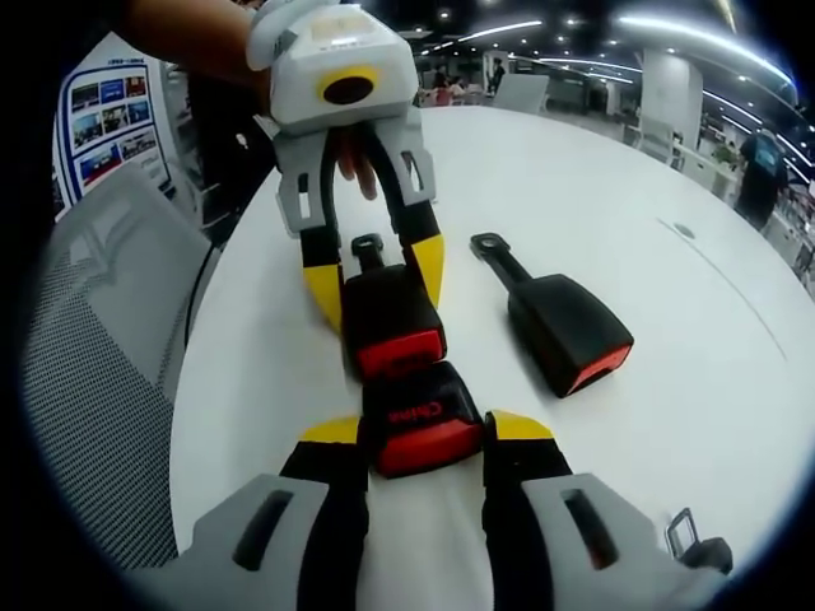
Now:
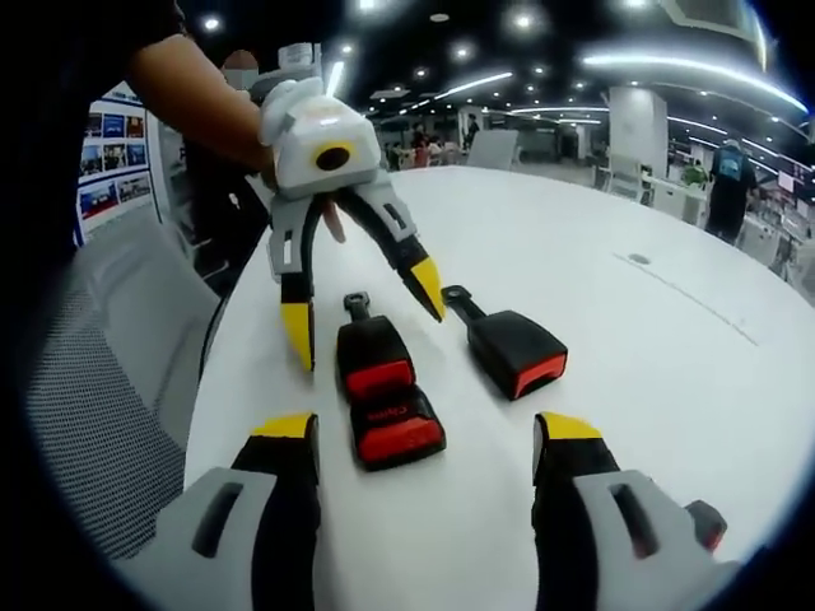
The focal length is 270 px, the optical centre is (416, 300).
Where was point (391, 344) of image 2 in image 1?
[416, 306]
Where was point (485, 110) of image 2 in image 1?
[512, 55]
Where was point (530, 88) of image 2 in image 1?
[560, 38]
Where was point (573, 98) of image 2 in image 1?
[605, 54]
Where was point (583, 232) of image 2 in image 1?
[624, 190]
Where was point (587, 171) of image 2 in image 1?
[615, 127]
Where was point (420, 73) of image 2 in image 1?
[444, 15]
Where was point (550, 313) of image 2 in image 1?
[600, 281]
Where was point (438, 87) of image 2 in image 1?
[463, 29]
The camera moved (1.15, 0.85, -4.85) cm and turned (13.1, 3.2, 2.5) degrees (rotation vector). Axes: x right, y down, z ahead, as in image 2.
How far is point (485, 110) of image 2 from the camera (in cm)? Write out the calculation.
Same point in image 1: (512, 55)
Lens distortion: too large to triangulate
Depth by eye ≈ 500.8 cm
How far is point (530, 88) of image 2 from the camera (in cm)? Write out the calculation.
Same point in image 1: (560, 38)
Lens distortion: too large to triangulate
Depth by eye ≈ 424.7 cm
